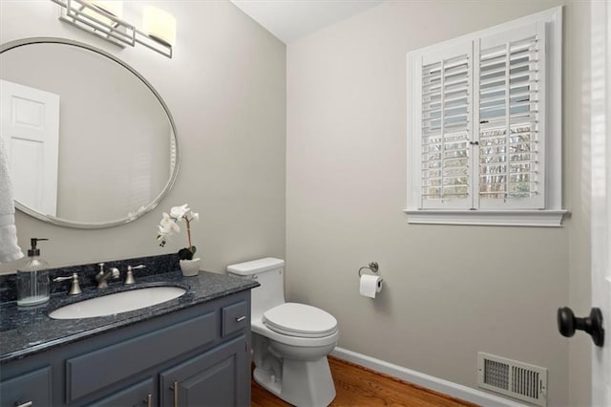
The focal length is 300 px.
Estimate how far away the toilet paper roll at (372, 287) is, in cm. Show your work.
Edges: (370, 274), (370, 298)
Physical span ≈ 16.6 cm
Span in the image = 298 − 274 = 24 px
Distance = focal length × physical span ÷ span in the image = 300 × 16.6 ÷ 24 = 207.5 cm
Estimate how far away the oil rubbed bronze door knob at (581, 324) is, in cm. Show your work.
Edges: (557, 327), (603, 327)
Physical span ≈ 8.2 cm
Span in the image = 603 − 557 = 46 px
Distance = focal length × physical span ÷ span in the image = 300 × 8.2 ÷ 46 = 53.5 cm
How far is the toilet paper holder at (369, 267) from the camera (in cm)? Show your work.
Edges: (358, 270), (379, 267)
Physical span ≈ 15.0 cm
Span in the image = √((379 − 358)² + (270 − 267)²) = 21 px
Distance = focal length × physical span ÷ span in the image = 300 × 15.0 ÷ 21 = 214.3 cm
